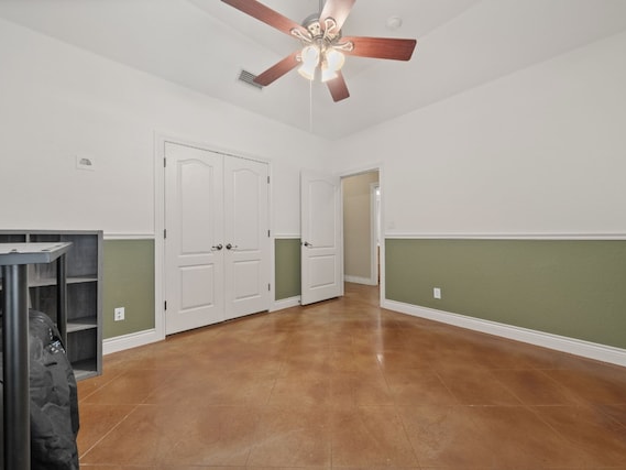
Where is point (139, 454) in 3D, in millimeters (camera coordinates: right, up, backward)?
(-826, -1045, -1298)

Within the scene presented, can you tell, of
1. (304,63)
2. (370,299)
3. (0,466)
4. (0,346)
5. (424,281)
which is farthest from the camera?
(370,299)

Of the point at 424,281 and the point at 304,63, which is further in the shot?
the point at 424,281

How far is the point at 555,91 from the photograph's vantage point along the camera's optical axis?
7.37ft

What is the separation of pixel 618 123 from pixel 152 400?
3.91m

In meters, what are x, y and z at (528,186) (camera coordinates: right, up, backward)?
(2.04, 0.46, -2.41)

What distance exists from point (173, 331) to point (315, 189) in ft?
8.44

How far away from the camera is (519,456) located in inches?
46.9

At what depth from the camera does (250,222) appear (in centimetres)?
345

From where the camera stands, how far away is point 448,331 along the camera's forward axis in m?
2.74

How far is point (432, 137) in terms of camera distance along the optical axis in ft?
10.3

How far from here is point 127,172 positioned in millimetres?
2547

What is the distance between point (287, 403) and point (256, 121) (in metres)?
3.18

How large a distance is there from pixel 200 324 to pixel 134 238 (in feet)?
3.69

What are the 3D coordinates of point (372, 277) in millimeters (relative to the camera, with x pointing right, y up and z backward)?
(1229, -878, -5367)

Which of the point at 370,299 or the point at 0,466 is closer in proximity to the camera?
the point at 0,466

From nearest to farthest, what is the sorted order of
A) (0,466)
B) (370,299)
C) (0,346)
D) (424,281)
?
1. (0,466)
2. (0,346)
3. (424,281)
4. (370,299)

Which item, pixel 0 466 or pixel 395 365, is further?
pixel 395 365

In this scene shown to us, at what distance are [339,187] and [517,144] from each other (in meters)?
2.42

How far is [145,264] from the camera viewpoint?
8.66ft

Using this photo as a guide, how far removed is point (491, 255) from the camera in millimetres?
2667

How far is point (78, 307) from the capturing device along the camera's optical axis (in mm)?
2230

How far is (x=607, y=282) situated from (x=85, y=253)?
4.26 m
